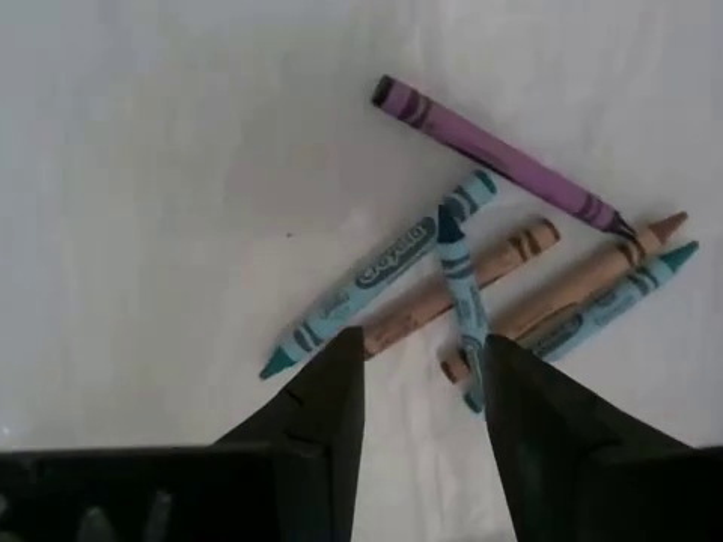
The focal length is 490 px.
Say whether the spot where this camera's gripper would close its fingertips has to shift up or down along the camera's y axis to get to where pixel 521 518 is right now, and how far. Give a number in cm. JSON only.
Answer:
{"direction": "down", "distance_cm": 2.3}

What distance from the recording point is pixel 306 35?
124mm

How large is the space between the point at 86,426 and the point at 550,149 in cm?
17.0

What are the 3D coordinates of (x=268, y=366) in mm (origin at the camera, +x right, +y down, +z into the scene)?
(-30, 31, 157)

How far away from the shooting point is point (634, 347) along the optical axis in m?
0.176

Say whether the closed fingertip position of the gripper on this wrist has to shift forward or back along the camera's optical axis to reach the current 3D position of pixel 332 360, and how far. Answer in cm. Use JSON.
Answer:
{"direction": "back", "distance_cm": 2.1}

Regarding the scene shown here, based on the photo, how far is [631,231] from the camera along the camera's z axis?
0.154 m

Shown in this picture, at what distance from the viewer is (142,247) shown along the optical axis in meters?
0.139

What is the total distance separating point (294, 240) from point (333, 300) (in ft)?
0.074

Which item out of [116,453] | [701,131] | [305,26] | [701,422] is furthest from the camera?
[701,422]

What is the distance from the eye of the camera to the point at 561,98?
13.8 centimetres

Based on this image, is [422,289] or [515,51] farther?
[422,289]

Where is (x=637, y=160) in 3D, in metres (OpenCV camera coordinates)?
(0.087, -0.035, 0.149)

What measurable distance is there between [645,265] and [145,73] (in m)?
0.161

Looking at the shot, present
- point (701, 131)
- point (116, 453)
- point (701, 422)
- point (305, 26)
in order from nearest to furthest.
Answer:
1. point (116, 453)
2. point (305, 26)
3. point (701, 131)
4. point (701, 422)

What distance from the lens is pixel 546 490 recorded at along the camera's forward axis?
7.2 cm

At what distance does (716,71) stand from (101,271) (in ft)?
0.627

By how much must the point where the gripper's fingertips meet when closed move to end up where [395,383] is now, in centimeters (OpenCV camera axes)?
(-0.3, 2.0, 5.9)

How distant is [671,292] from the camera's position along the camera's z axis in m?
0.169

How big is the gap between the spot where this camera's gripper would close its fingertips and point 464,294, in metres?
0.045

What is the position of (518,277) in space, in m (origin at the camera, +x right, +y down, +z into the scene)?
(0.051, 0.002, 0.156)

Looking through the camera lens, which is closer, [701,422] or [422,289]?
[422,289]

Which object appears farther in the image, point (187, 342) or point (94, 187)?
point (187, 342)

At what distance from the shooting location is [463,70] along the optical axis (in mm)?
132

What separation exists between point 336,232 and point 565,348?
3.53 inches

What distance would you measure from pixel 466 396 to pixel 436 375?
0.049ft

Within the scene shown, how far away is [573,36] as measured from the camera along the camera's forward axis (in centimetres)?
13.2
